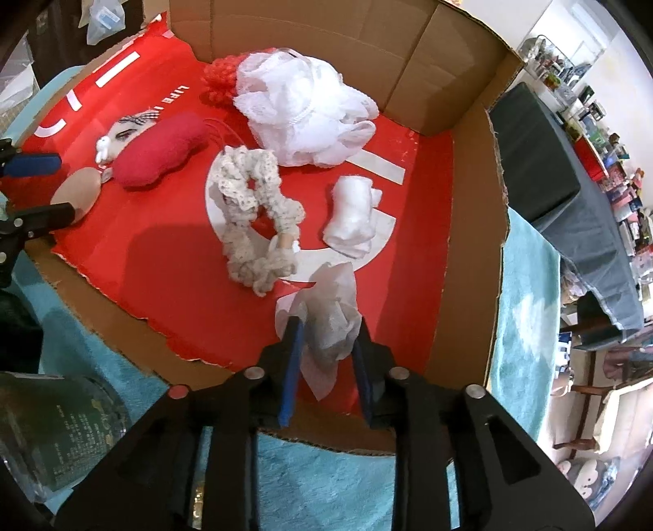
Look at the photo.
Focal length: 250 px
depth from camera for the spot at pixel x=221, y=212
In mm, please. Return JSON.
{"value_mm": 148}
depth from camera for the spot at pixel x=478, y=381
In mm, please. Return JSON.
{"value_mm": 74}
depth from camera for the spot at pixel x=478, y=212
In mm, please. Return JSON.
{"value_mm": 122}
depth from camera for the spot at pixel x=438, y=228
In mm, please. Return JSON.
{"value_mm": 157}
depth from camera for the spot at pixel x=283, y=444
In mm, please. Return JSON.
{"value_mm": 113}
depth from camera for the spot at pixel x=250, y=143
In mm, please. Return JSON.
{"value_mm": 170}
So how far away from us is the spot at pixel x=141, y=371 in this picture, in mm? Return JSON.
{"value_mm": 75}
